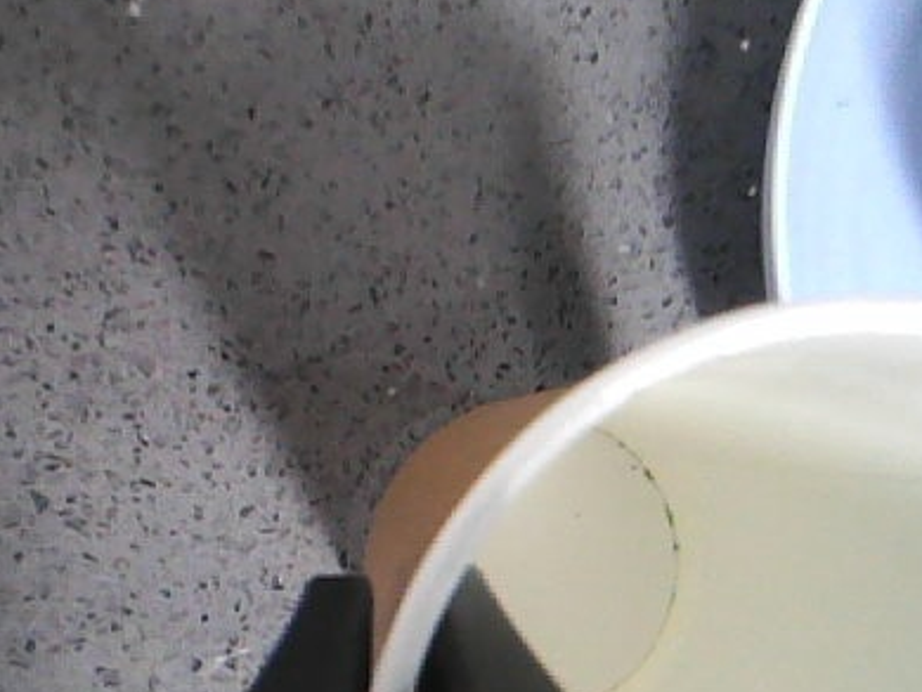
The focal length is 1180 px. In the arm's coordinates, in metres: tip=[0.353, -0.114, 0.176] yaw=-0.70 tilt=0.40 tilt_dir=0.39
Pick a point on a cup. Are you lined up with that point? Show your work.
Cup: pixel (830, 558)
Where the gripper would land: (274, 497)
Gap right in the picture ~ 0.068 m
Gap up in the picture ~ 0.001 m
Picture right, in the arm's axes = (cos(yaw), sin(yaw)) = (cos(-0.70), sin(-0.70)) = (0.765, -0.644)
Picture up, in the arm's axes = (-sin(yaw), cos(yaw)) = (0.644, 0.765)
Move = gap right * picture right + gap up * picture up = 0.068 * (0.765, -0.644) + 0.001 * (0.644, 0.765) = (0.053, -0.043) m
New position = tip + move = (0.353, -0.114) + (0.053, -0.043) = (0.406, -0.157) m
Length of the move = sqrt(0.053**2 + (-0.043)**2) = 0.068 m
Lined up (within 0.02 m)? 0.068 >= 0.02, so no
